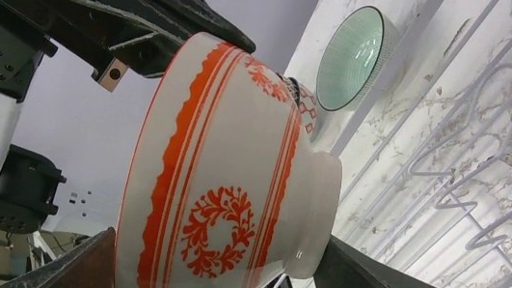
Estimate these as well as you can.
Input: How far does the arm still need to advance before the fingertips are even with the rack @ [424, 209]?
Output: About 121 mm.
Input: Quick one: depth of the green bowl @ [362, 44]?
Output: About 434 mm.
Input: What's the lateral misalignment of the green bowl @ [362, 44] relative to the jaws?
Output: 171 mm to the right.
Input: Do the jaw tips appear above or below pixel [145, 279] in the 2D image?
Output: Above.
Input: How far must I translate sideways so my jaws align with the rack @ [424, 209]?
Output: 190 mm to the right.
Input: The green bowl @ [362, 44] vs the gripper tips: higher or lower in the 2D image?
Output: Higher.
